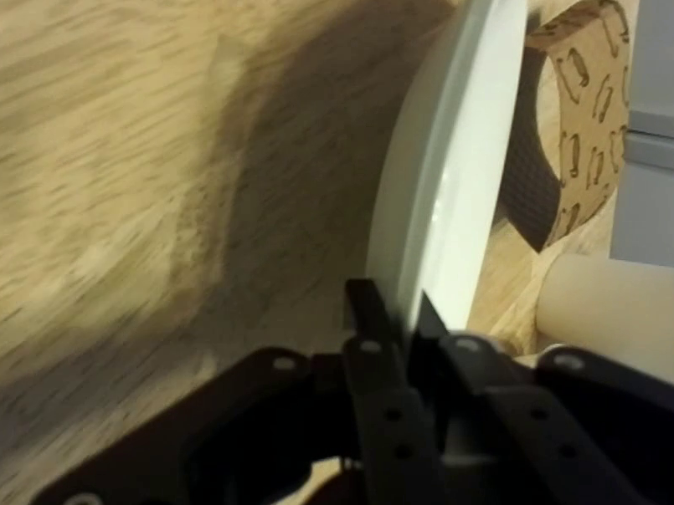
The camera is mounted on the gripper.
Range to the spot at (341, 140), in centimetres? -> 21.4 cm
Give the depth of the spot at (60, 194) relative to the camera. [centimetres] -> 13.5 cm
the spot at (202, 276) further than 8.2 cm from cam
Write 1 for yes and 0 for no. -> 1
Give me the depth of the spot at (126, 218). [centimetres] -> 15.1 cm
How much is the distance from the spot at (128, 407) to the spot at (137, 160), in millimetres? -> 70 mm
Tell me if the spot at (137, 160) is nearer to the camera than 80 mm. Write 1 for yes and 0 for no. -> 0
